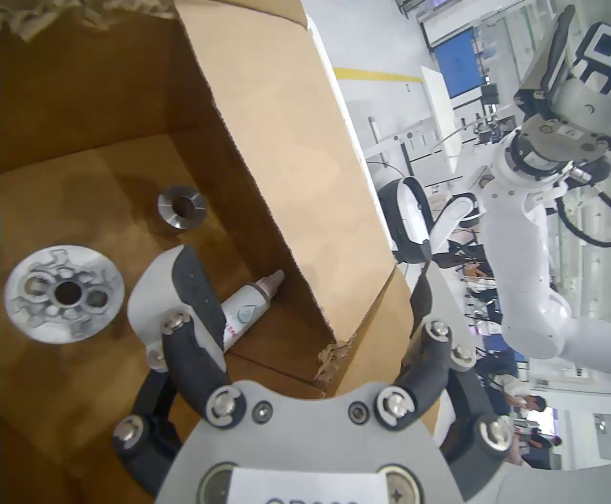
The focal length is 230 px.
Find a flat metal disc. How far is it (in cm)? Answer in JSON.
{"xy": [64, 294], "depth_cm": 12.7}
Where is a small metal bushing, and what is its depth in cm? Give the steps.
Position in the image: (181, 208)
Edge pixels: (182, 185), (182, 229)
Apparent size = 229 − 185 = 44 px
Real size ≈ 3.8 cm
Distance from the camera = focal length × real size / apparent size = 230 × 3.8 / 44 = 19.9 cm
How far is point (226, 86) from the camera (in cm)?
11.7
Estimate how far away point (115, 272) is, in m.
0.15
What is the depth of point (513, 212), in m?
0.30
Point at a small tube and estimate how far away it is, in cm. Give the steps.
Position in the image: (248, 305)
Edge pixels: (235, 293), (260, 317)
Apparent size = √((260 − 235)² + (317 − 293)²) = 35 px
Real size ≈ 3.8 cm
Distance from the camera = focal length × real size / apparent size = 230 × 3.8 / 35 = 25.0 cm
